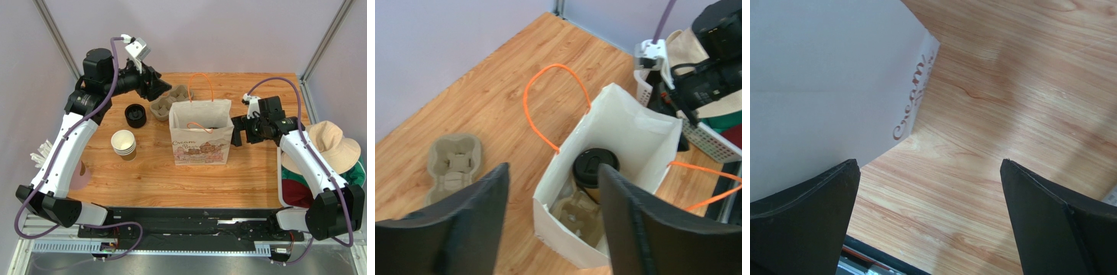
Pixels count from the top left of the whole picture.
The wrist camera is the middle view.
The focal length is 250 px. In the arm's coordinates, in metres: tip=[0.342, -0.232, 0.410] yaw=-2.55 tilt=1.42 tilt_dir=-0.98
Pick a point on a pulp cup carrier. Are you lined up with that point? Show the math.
Pulp cup carrier: at (576, 215)
Where the gripper would land if it went straight down: (544, 254)
Offset right in the image ≈ 0.058 m
Offset up in the image ≈ 0.061 m
Image right, in the arm's axes = (cos(yaw), sin(yaw)) = (cos(-2.55), sin(-2.55)) = (-0.830, -0.558)
Image up, in the arm's axes = (-sin(yaw), cos(yaw)) = (0.558, -0.830)
Move = offset right · image right + offset up · image up = 0.058 · (-0.830, -0.558) + 0.061 · (0.558, -0.830) = (-0.014, -0.083) m
Goal = tip + move = (0.342, -0.232) + (-0.014, -0.083) = (0.328, -0.315) m
Length of the move = √((-0.014)² + (-0.083)²) = 0.084 m
Lined up (within 0.02 m)? 0.084 ≥ 0.02, so no
